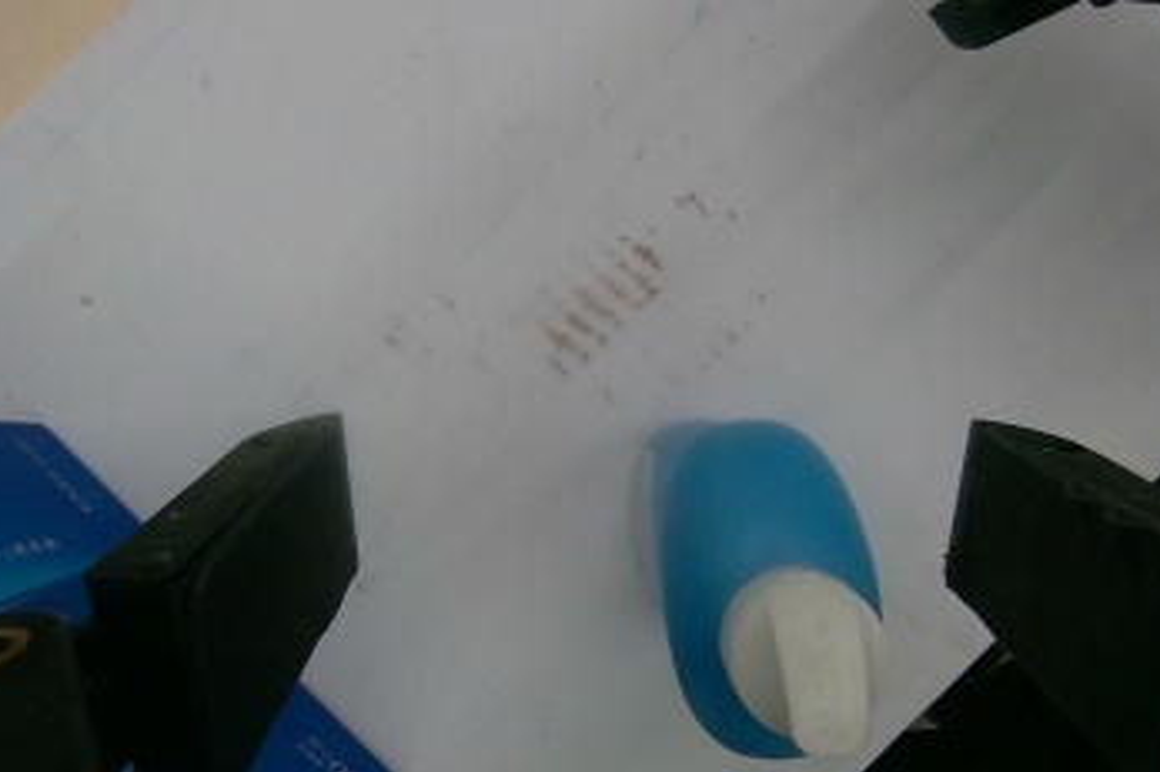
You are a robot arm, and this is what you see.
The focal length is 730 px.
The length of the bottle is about 8.0 cm.
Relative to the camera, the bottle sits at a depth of 16.3 cm.
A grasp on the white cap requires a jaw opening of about 3.1 cm.
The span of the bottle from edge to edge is 4.9 cm.
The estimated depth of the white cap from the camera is 14.3 cm.
